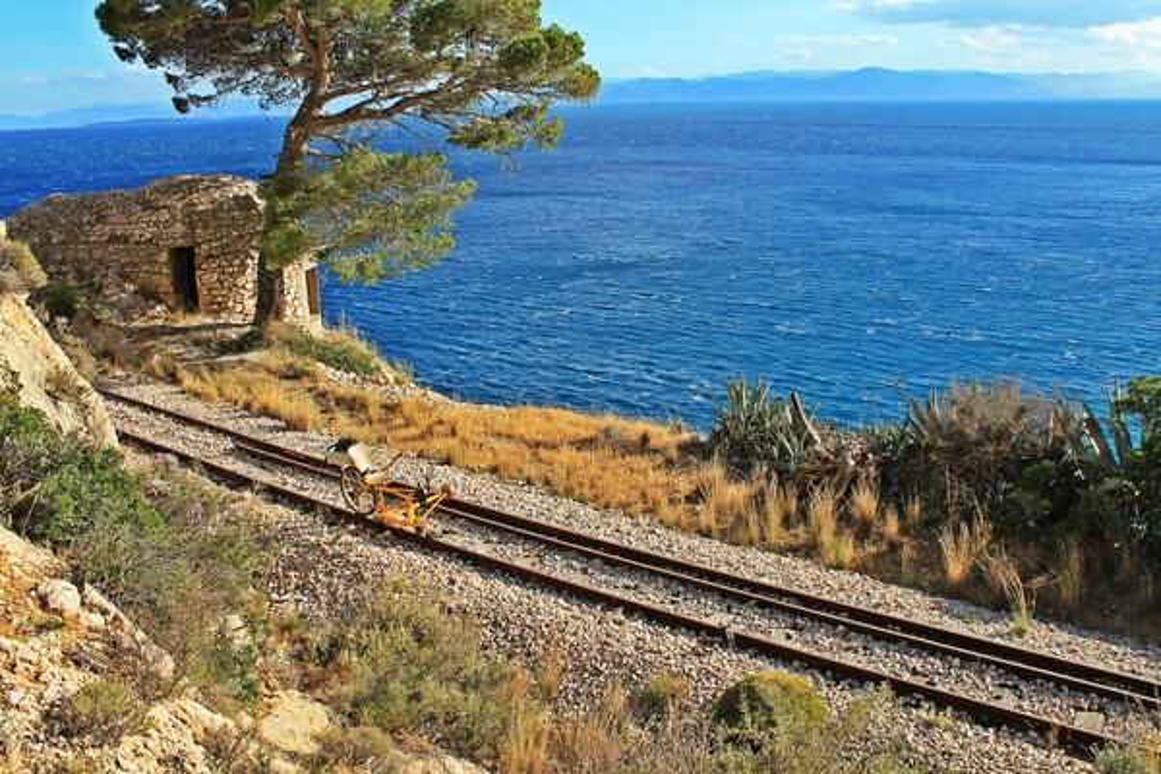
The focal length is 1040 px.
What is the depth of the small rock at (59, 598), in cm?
683.6
